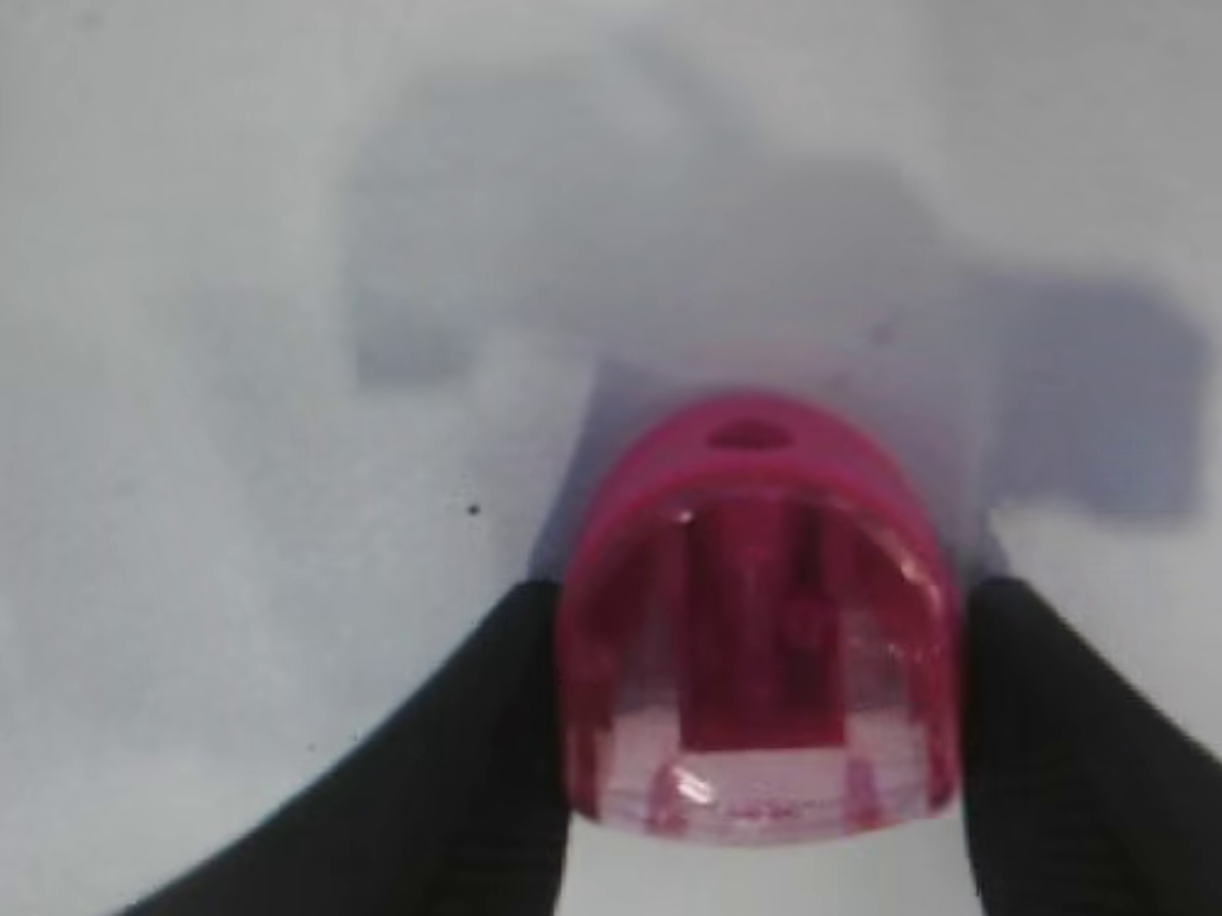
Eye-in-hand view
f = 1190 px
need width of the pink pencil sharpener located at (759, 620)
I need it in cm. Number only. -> 3.5
